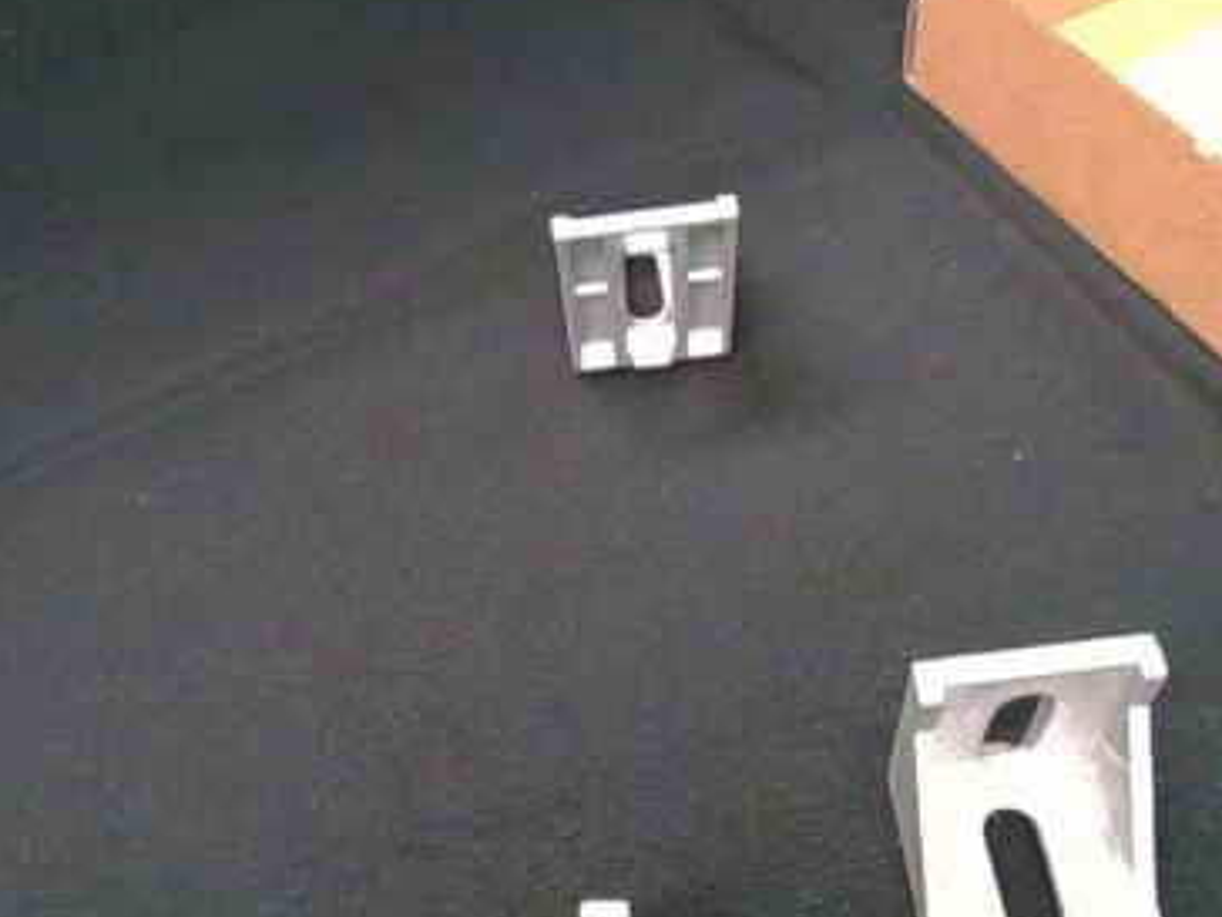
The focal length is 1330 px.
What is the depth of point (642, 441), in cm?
27.3
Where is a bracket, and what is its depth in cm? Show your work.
Position in the image: (1022, 754)
Endpoints: (901, 832), (1152, 810)
Span in the image = √((1152 - 901)² + (832 - 810)²) = 252 px
Physical span ≈ 3.7 cm
Distance from the camera = focal length · physical span / span in the image = 1330 · 3.7 / 252 = 19.5 cm
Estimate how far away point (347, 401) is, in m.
0.29
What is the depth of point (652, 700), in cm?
24.1
